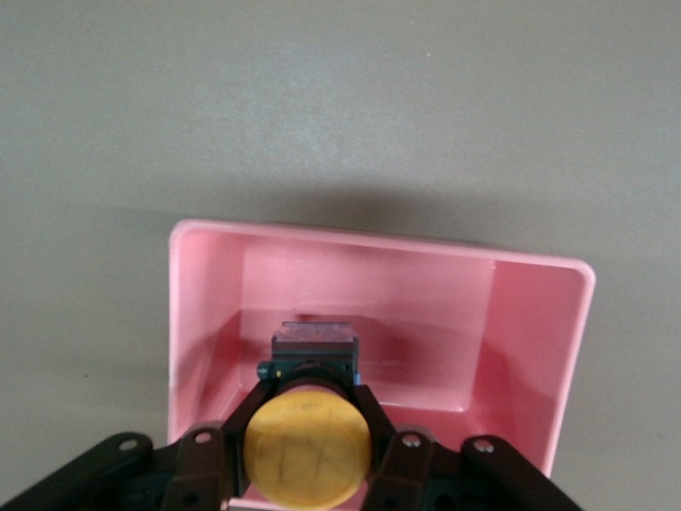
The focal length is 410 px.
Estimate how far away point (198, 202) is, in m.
0.205
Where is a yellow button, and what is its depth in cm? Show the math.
Location: (309, 441)
Edge pixels: (244, 450), (370, 450)
Size in pixels = 370 - 244 = 126 px
True size ~ 3.8 cm
Depth = focal length * true size / size in pixels = 410 * 3.8 / 126 = 12.4 cm
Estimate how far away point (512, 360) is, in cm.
18.8
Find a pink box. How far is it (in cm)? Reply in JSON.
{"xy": [471, 330], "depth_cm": 21.7}
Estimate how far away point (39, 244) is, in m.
0.210
